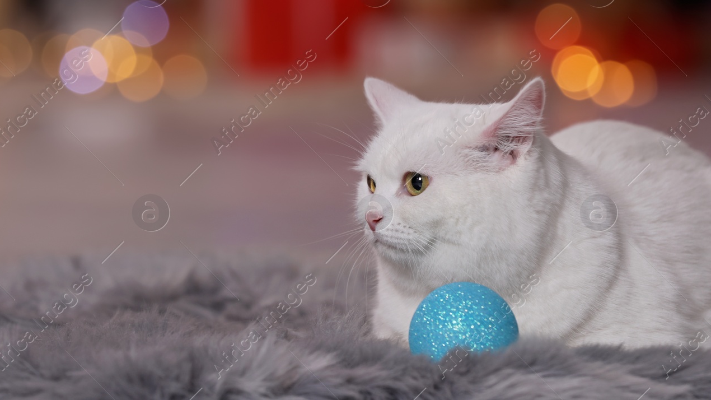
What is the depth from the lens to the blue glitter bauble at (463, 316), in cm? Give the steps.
Edges: (408, 331), (518, 331)
Real size across the view ≈ 6.8 cm
Size in the image = 518 - 408 = 110 px
Focal length ≈ 2630 px
Depth = focal length · real size / size in the image = 2630 · 6.8 / 110 = 162.6 cm
